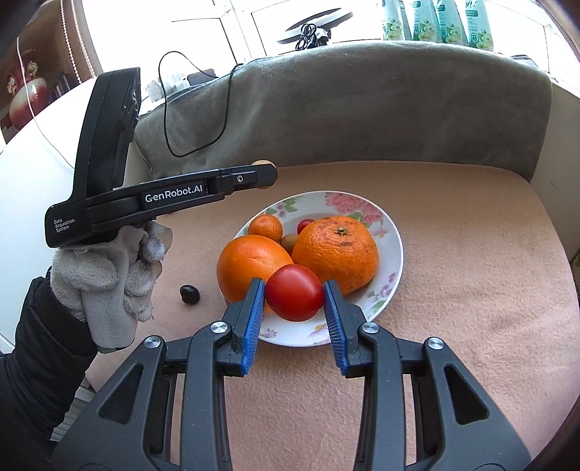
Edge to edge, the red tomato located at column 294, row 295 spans 0.030 m.
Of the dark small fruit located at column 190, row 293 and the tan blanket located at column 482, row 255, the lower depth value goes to the tan blanket.
